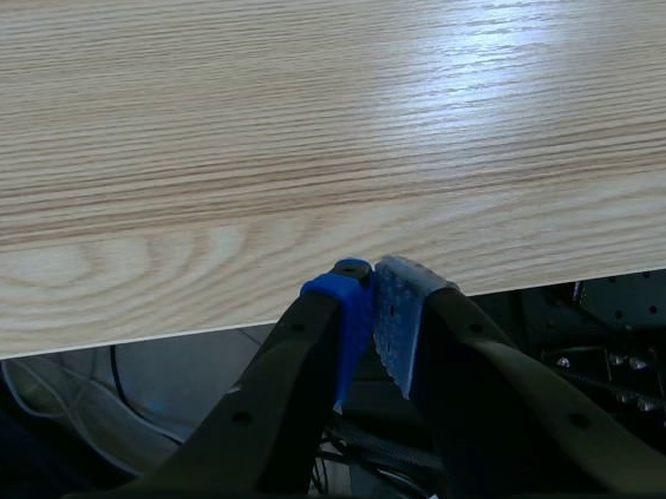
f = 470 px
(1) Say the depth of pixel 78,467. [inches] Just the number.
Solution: 30.3
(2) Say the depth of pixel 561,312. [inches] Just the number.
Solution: 14.9
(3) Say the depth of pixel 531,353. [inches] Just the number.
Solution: 14.7
